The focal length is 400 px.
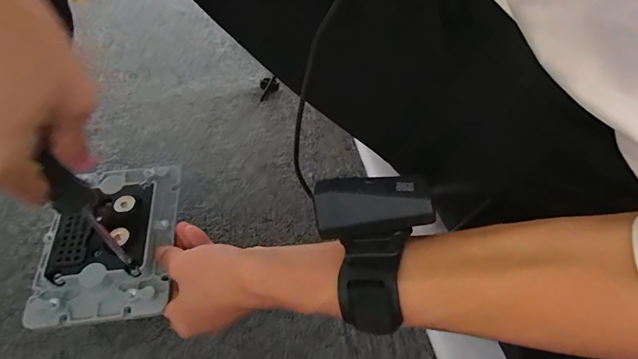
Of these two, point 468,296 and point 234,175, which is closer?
point 468,296

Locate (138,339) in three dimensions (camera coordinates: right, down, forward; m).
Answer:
(-0.160, 0.142, 0.355)

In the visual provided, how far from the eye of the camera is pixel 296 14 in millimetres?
419

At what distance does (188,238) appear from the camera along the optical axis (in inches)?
14.21

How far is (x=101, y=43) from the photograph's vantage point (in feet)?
2.005

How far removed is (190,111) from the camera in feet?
1.743

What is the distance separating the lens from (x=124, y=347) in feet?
1.152

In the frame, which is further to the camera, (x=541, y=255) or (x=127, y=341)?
(x=127, y=341)

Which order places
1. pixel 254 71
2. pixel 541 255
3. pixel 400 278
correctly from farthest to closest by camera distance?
pixel 254 71, pixel 400 278, pixel 541 255

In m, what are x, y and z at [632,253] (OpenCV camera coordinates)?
(0.139, 0.033, 0.178)

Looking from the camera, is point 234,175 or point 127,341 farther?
point 234,175

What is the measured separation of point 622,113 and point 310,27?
1.069 ft

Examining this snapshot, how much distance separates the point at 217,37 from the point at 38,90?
506 mm

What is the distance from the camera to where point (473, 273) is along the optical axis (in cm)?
20.9

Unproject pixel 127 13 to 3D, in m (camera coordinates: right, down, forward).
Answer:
(-0.323, -0.280, 0.677)

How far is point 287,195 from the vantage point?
0.446 meters

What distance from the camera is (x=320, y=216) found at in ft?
0.783

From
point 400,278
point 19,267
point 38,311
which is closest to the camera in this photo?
point 400,278

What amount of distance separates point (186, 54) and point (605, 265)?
587 mm

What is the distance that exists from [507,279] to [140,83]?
0.536m

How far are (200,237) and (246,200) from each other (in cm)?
9.5

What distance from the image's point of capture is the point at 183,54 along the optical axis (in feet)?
2.005

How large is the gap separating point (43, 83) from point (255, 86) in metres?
0.408
